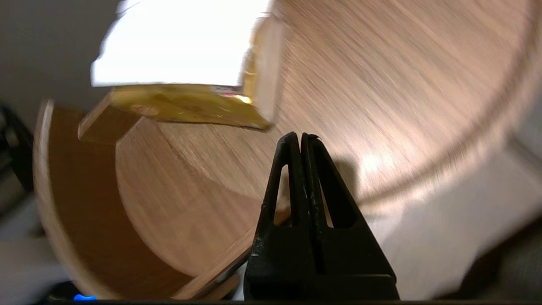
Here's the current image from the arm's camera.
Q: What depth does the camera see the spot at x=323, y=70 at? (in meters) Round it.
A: The depth is 0.25 m.
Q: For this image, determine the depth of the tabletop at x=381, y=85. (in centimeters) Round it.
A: It's roughly 24 cm from the lens.
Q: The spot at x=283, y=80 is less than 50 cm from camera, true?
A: Yes
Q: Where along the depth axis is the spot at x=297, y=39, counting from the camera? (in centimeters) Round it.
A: 26 cm.
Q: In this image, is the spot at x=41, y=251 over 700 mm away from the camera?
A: No
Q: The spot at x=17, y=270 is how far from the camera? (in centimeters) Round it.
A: 31 cm, roughly.
